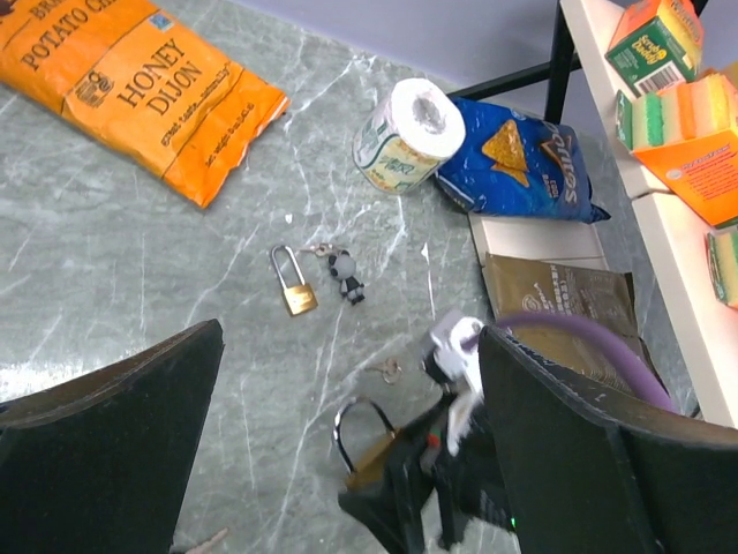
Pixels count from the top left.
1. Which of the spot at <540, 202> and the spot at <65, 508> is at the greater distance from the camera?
the spot at <540, 202>
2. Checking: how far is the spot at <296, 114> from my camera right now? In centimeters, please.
around 52.9 cm
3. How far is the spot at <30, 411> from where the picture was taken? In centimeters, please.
around 7.6 cm
